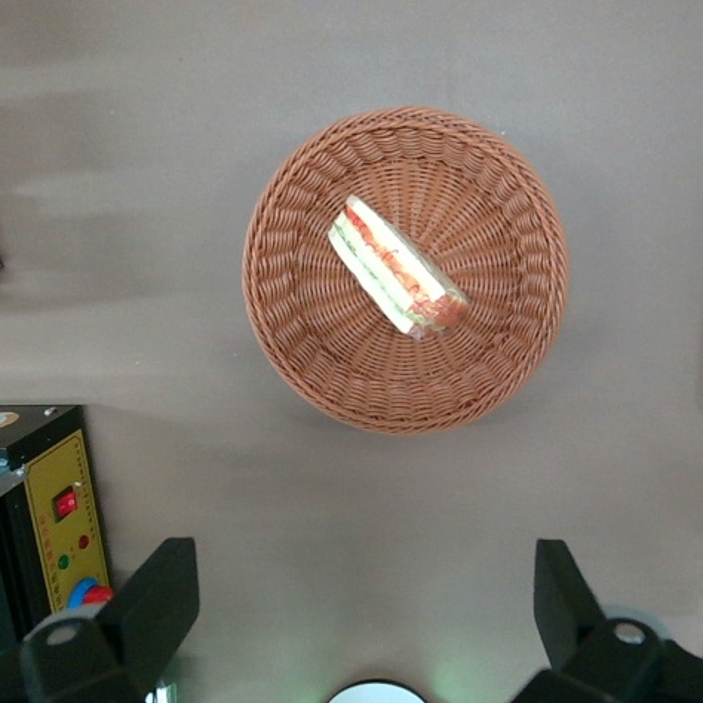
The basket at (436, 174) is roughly twenty-nine centimetres across.
